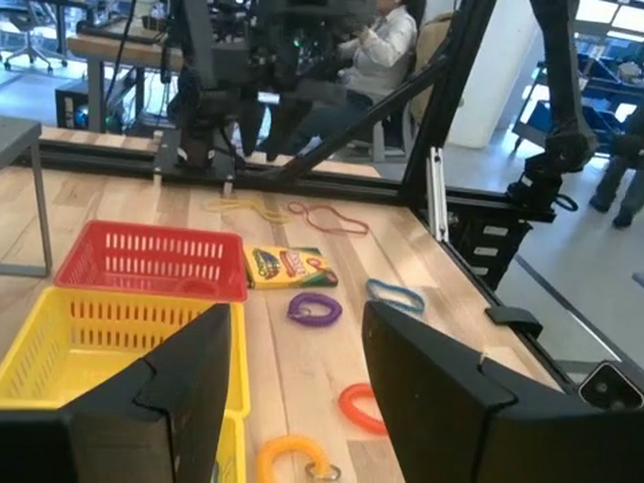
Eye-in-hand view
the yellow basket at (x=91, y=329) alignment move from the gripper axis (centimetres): 14.8 left, 12.6 down
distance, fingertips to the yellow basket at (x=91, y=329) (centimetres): 28.4
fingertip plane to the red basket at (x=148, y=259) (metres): 0.317
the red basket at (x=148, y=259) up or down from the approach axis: down
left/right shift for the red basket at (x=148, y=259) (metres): 0.129 left
